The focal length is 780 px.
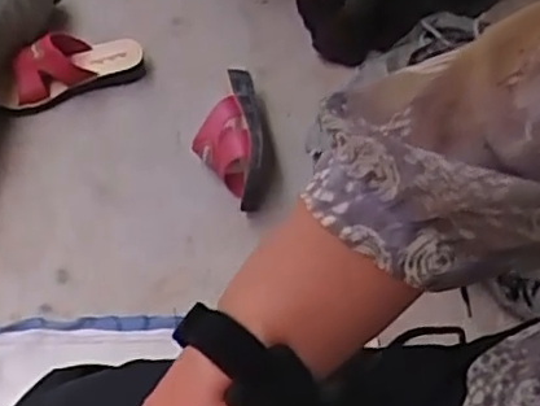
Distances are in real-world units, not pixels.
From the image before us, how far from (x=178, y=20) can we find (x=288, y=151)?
1.162 feet

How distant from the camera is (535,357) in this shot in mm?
399

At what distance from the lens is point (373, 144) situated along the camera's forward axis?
12.54 inches

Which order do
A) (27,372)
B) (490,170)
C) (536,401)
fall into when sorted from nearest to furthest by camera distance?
1. (490,170)
2. (536,401)
3. (27,372)

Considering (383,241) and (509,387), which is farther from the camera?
(509,387)

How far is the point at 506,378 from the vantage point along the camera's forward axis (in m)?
0.41

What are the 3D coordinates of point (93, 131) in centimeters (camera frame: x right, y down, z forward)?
(-25.8, -10.5, 112.7)

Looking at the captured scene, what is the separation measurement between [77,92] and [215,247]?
0.34m

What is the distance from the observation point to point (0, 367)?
2.965ft

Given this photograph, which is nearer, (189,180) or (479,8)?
(189,180)

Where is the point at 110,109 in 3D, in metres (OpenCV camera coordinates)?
(-0.238, -0.139, 1.151)

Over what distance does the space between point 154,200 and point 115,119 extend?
0.511 ft

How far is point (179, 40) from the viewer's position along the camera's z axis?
1258 mm

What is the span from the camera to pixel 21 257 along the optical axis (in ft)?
3.27

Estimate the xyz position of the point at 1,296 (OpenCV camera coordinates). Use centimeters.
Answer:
(-34.0, 11.8, 95.9)

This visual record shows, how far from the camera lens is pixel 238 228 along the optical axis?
40.61 inches

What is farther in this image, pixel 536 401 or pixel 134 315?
pixel 134 315

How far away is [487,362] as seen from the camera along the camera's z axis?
42.5cm

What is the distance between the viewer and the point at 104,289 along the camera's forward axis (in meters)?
0.97

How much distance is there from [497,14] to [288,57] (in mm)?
351

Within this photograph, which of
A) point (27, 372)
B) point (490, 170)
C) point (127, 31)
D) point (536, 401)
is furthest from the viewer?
point (127, 31)

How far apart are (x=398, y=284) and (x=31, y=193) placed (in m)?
0.81

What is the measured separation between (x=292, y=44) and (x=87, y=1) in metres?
0.35
